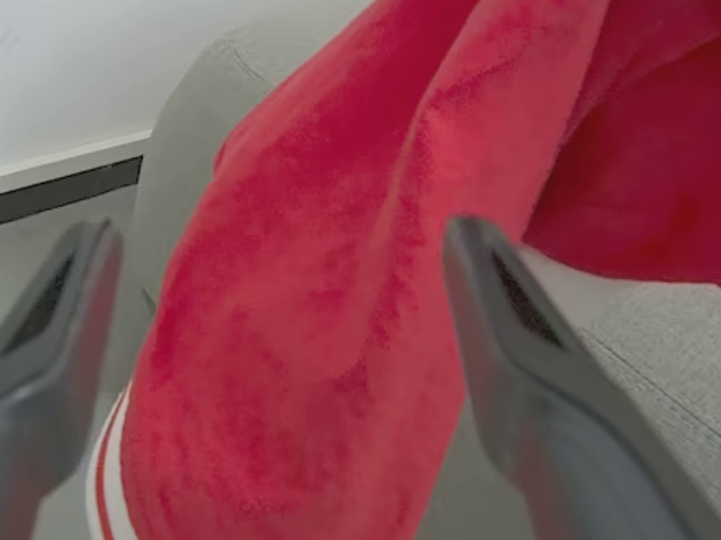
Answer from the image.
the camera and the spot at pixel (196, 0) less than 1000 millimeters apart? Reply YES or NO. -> YES
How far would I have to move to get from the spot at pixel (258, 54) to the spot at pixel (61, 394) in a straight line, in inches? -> 19.6 inches
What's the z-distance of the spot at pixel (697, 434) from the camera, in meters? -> 0.413 meters
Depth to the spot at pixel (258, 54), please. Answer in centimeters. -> 54.9 centimeters
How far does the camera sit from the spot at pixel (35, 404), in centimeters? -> 7.7 centimeters
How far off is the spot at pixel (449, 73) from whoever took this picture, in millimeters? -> 138 millimeters
